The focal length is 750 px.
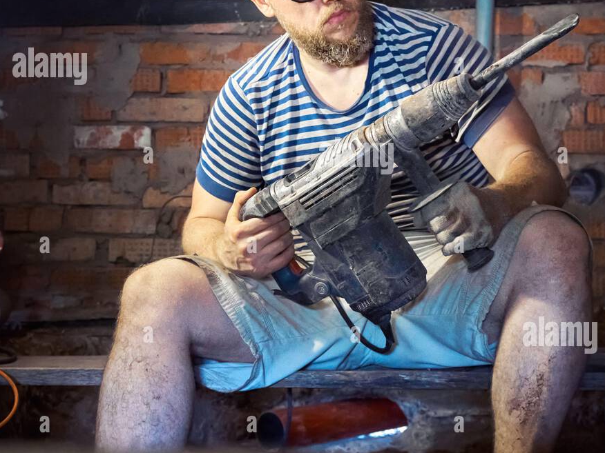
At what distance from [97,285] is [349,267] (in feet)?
4.87

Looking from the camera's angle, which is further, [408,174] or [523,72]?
[523,72]

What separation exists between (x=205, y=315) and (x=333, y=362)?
0.94ft

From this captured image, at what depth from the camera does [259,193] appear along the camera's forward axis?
4.30 ft

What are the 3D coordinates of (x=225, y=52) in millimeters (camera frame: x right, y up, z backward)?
(-252, 572, -2473)

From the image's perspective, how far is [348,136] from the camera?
48.7 inches

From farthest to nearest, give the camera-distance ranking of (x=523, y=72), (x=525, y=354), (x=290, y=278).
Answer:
1. (x=523, y=72)
2. (x=290, y=278)
3. (x=525, y=354)

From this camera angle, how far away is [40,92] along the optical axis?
8.44 ft

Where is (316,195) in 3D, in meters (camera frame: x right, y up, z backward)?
(0.02, 0.05, -1.24)

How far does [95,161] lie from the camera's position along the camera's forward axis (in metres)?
2.57

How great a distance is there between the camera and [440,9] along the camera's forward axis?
2.36 meters

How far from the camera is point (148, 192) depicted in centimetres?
254

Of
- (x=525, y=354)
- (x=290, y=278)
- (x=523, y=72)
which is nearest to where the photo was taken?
(x=525, y=354)

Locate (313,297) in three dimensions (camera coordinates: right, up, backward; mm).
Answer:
(21, -127, -1362)

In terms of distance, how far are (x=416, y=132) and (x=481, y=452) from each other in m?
1.12

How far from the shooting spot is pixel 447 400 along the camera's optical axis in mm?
2145

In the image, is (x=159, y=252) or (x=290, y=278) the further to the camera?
(x=159, y=252)

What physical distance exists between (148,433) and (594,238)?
174 cm

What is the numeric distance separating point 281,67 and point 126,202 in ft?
3.85

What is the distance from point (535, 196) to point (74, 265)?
1739 millimetres

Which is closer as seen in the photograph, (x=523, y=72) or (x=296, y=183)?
(x=296, y=183)

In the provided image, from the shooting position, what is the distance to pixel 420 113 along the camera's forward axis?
3.80 feet

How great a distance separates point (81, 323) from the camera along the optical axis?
254 centimetres
